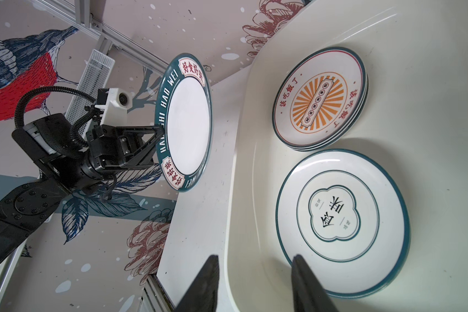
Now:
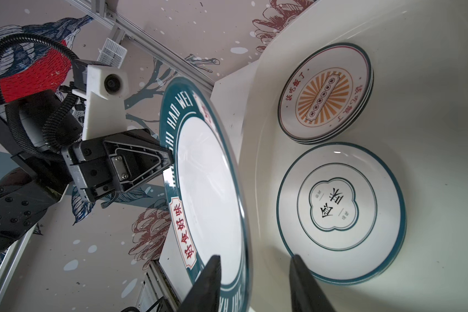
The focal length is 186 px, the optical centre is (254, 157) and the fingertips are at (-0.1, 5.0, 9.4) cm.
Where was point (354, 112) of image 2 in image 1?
[351, 117]
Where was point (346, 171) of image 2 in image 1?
[345, 179]
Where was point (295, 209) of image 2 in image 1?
[295, 219]
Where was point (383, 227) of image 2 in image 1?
[387, 236]
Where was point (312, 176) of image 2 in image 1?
[310, 184]
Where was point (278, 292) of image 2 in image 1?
[279, 304]
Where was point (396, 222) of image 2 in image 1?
[400, 231]
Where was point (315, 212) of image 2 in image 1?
[316, 221]
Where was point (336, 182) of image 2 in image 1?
[336, 190]
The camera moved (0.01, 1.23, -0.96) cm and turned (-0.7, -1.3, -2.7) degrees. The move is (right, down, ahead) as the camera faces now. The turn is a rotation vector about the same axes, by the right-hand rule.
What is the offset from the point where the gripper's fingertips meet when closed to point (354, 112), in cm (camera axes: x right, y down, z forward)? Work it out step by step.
Match in image 1: (351, 117)
Lens distortion: small
Without the rotation = (351, 117) rotated by (0.7, 1.3, 2.7) degrees = (359, 119)
Shift in y = 119 - 112 = 7 px, too small to triangulate
Depth ~ 27.7 cm
Right of the camera ~ 15.0 cm
Down from the camera ~ -6.3 cm
From the fingertips = (right, down, depth) - fingertips = (15.0, -6.3, 27.7) - (-0.1, 5.0, 9.4) = (15.1, -11.3, 18.3) cm
Between the fingers? no
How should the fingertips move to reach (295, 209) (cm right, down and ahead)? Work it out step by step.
Match in image 1: (295, 219)
Lens distortion: small, but non-square pixels can throw off triangulation
Depth ~ 32.6 cm
Right of the camera ~ 7.1 cm
Down from the camera ~ 8.5 cm
From the fingertips = (right, down, depth) - fingertips = (7.1, 8.5, 32.6) - (-0.1, 5.0, 9.4) = (7.2, 3.5, 23.2) cm
Between the fingers? no
